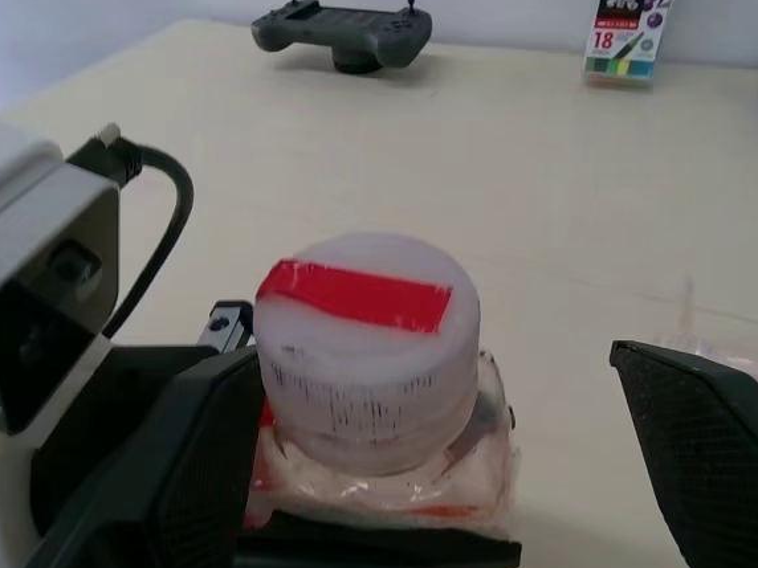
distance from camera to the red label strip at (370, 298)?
8.7 centimeters
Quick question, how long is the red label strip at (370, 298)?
3.2 centimeters
